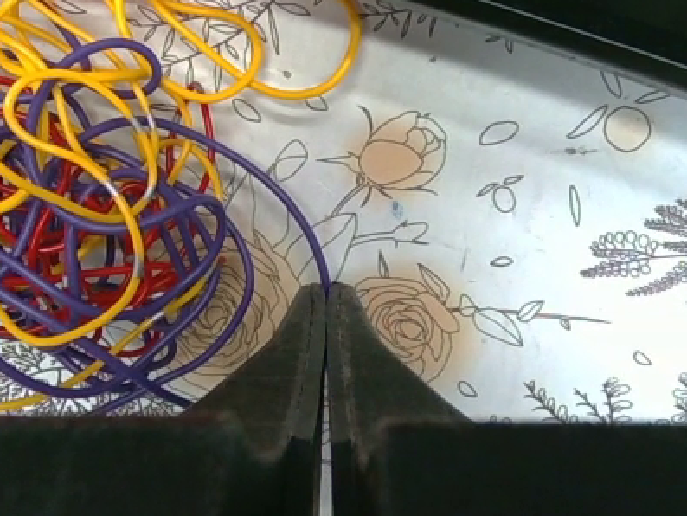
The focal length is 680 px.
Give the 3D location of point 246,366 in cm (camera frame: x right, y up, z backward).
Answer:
(-1.4, -1.5, -9.8)

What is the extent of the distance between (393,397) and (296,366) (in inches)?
0.66

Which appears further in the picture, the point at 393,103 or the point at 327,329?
the point at 393,103

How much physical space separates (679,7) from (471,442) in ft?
0.291

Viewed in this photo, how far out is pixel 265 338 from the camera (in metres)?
0.158

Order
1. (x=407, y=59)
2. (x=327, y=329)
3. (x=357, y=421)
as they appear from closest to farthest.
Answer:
1. (x=357, y=421)
2. (x=327, y=329)
3. (x=407, y=59)

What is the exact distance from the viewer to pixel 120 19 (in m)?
0.141

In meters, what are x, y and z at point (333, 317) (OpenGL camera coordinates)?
(-0.002, -0.011, -0.123)

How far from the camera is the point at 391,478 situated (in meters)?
0.034

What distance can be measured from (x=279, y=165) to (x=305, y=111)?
0.013m

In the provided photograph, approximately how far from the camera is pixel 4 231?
136mm

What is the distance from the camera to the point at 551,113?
138 mm

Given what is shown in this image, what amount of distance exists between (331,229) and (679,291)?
0.074 m

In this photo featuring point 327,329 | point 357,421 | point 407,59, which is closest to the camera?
point 357,421

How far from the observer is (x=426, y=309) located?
151mm

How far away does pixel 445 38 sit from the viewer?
0.139m

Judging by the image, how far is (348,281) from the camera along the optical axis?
15.2cm

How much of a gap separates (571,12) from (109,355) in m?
0.112

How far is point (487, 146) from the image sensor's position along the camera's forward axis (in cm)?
14.2

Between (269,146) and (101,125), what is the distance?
36mm

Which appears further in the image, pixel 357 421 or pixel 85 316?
pixel 85 316

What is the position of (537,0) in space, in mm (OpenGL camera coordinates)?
(30, 40, -103)

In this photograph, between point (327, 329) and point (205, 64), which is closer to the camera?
point (327, 329)
